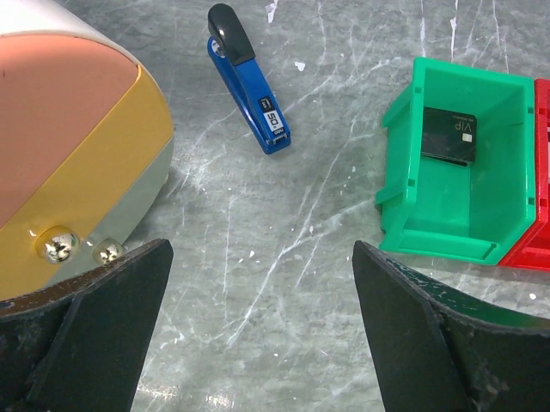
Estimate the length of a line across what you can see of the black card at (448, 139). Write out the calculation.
Physical size ≈ 5.7 cm
Edges: (447, 160), (451, 111)
Apparent size = √((451 − 447)² + (160 − 111)²) = 49 px
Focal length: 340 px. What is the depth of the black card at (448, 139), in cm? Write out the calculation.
Distance from the camera = focal length × physical size ÷ apparent size = 340 × 5.7 ÷ 49 = 39.6 cm
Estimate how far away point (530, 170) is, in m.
0.30
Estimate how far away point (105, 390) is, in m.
0.10
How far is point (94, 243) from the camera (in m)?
0.26
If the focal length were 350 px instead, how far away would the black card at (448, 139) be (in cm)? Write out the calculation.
Distance from the camera = focal length × physical size ÷ apparent size = 350 × 5.7 ÷ 49 = 40.7 cm
